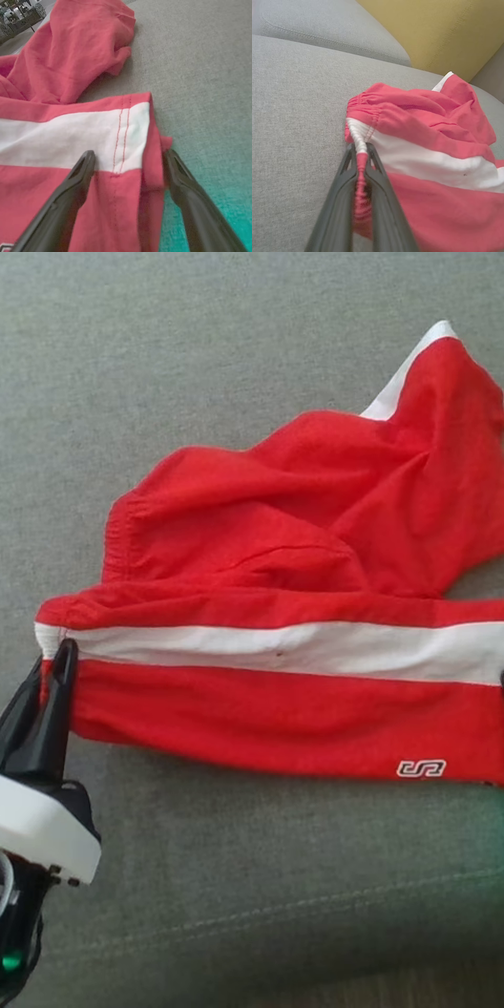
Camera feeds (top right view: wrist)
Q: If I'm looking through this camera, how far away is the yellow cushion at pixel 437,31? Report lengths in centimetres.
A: 67.3
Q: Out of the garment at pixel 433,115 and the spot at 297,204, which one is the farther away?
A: garment at pixel 433,115
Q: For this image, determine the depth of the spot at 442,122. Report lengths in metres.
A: 0.210
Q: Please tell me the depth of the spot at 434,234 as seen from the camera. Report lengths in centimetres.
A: 13.1
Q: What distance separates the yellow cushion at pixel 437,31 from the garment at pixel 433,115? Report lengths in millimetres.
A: 587
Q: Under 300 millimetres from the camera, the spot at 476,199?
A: yes
